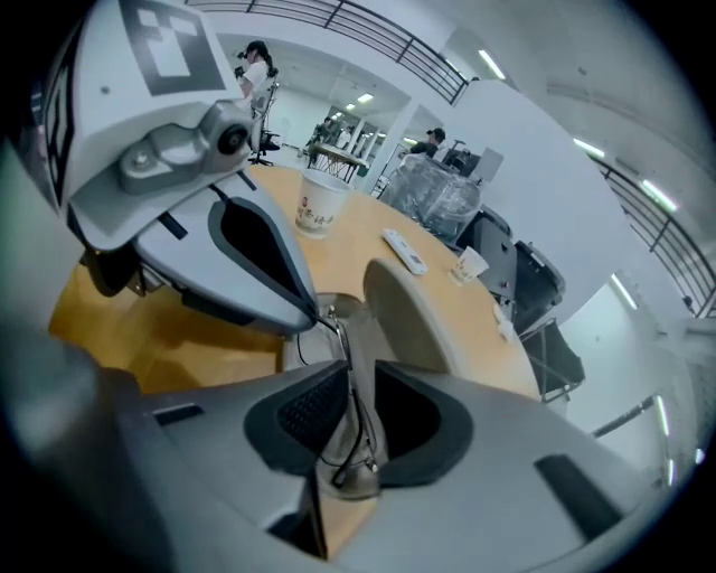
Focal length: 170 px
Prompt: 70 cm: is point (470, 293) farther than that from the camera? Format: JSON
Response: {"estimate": false}

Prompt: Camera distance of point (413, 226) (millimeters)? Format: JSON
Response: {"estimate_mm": 591}

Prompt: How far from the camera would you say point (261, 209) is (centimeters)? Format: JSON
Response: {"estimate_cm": 9.7}

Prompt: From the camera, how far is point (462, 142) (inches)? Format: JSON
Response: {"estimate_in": 81.4}

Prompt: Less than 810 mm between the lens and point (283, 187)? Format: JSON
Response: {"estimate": true}

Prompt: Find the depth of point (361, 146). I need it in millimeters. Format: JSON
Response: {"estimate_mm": 3983}

